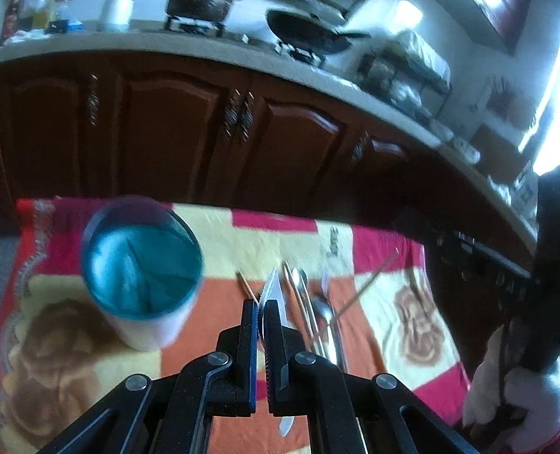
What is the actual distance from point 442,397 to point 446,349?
0.381ft

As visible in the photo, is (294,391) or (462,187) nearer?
(294,391)

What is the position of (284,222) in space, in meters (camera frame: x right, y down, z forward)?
(0.008, -0.008, 0.455)

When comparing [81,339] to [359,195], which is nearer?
[81,339]

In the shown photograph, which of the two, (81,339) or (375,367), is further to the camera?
(375,367)

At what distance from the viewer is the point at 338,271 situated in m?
0.480

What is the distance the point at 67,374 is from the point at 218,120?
68.3 centimetres

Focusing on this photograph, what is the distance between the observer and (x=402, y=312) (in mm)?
475

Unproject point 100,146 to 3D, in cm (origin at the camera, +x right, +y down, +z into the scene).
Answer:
(-51.5, -24.9, 60.8)

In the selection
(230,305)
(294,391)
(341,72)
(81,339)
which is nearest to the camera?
(294,391)

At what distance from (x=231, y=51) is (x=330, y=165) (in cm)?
50.5

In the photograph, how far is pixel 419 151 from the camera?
36.55 inches

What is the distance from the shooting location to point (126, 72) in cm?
49.6

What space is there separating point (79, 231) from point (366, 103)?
2.649 feet

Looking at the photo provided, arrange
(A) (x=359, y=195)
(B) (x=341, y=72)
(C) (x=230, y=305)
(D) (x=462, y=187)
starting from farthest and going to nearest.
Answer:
(B) (x=341, y=72), (A) (x=359, y=195), (D) (x=462, y=187), (C) (x=230, y=305)

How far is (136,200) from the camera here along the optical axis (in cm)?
23.5

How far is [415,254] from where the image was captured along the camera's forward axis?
1.923 ft

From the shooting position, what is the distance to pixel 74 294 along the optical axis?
262mm

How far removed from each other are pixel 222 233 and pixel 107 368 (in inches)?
10.18

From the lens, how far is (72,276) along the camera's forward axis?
278 millimetres

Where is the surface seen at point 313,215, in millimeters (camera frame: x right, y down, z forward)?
(132, -45, 1040)

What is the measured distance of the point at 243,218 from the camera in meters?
0.423

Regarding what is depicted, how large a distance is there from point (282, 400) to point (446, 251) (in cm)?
13.0
